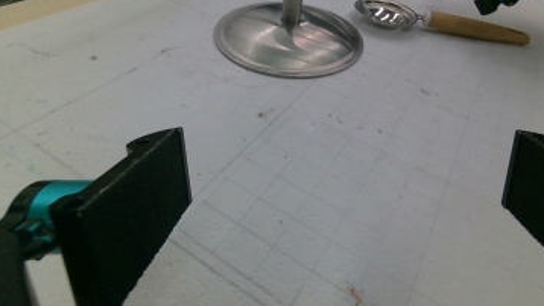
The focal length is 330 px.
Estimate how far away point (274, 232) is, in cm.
17.9
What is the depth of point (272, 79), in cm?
27.9
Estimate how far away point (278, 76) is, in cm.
28.3
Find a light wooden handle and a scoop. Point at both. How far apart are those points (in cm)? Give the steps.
Light wooden handle: at (453, 25), depth ~ 37.2 cm
Scoop: at (385, 12), depth ~ 38.2 cm
Difference in the image plane ~ 7.7 cm
Depth difference = 38.2 - 37.2 = 1.0 cm
Total distance = sqrt(difference in the image plane**2 + depth difference**2) = sqrt(7.7**2 + 1.0**2) = 7.8 cm
